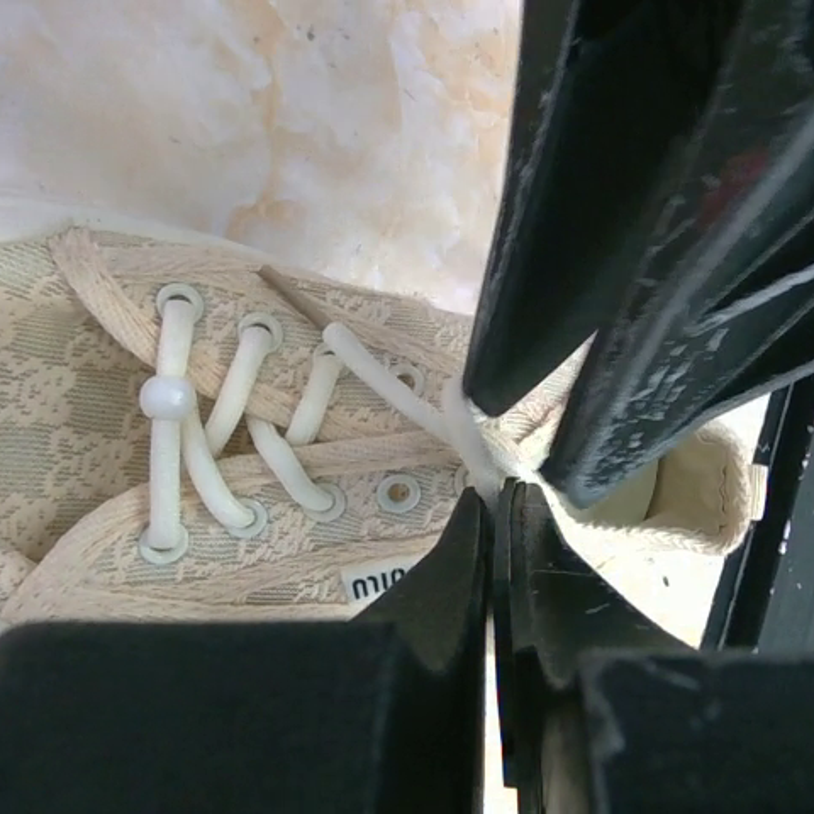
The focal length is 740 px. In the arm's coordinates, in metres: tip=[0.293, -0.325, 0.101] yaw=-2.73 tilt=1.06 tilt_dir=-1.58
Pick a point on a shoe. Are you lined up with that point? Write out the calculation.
Shoe: at (126, 424)
Going straight down, the gripper lands at: (335, 484)
Gap right in the image ≈ -0.064 m
Gap up in the image ≈ 0.016 m
Image right, in the arm's axes = (cos(yaw), sin(yaw)) = (cos(-2.73), sin(-2.73)) = (-0.916, -0.400)
Image up, in the arm's axes = (-sin(yaw), cos(yaw)) = (0.400, -0.916)
Move = gap right × image right + gap up × image up = -0.064 × (-0.916, -0.400) + 0.016 × (0.400, -0.916) = (0.065, 0.011) m
New position = tip + move = (0.293, -0.325) + (0.065, 0.011) = (0.358, -0.314) m
Length of the move = √(0.065² + 0.011²) = 0.066 m
Lined up (within 0.02 m)? 0.066 ≥ 0.02, so no
